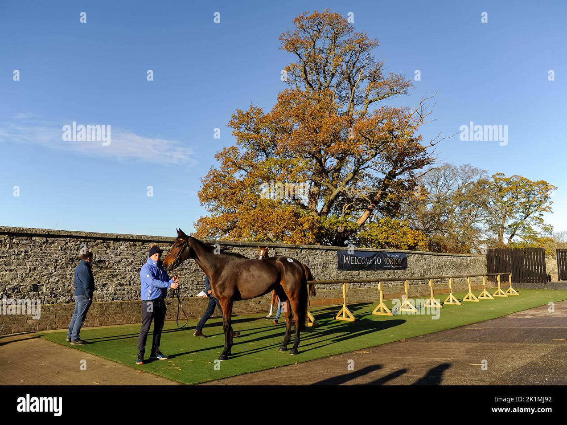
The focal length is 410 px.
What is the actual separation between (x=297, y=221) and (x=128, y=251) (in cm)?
1437

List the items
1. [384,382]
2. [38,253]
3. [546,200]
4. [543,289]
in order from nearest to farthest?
[384,382]
[38,253]
[543,289]
[546,200]

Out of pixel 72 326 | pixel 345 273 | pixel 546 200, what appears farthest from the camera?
pixel 546 200

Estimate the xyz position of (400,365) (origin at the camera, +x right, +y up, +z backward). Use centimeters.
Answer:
(200, -261, -708)

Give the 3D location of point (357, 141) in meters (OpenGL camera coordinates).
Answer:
(5.00, 4.79, -27.89)

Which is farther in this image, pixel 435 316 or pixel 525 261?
pixel 525 261

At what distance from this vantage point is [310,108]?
28.3 m

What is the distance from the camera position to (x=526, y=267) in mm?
28962

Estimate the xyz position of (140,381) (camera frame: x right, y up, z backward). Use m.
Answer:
(-2.08, -2.47, -6.05)

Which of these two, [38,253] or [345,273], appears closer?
[38,253]

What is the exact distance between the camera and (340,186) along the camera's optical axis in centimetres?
2948

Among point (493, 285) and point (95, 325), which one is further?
point (493, 285)

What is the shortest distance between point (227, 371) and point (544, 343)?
675cm

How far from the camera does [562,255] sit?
2813 centimetres

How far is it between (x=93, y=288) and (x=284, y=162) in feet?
64.4

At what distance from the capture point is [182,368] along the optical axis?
684cm

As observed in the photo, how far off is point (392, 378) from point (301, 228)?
63.6ft

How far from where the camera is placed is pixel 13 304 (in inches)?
397

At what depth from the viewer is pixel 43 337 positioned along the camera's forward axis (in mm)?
9567

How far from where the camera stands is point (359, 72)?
33.7 metres

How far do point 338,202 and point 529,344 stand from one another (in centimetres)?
2326

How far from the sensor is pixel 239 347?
8799 millimetres

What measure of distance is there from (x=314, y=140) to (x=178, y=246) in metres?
20.5
